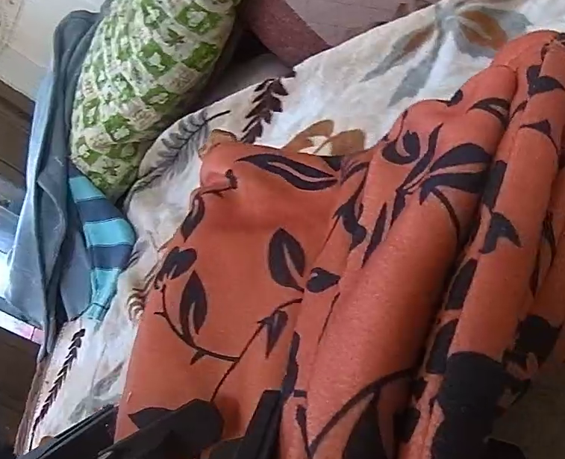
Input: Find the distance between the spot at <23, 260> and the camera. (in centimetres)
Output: roughly 65.7 cm
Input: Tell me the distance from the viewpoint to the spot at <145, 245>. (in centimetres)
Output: roughly 56.2 cm
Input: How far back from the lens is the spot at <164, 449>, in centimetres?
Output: roughly 15.3 cm
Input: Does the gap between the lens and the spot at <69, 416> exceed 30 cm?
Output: yes
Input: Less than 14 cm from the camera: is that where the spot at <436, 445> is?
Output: yes
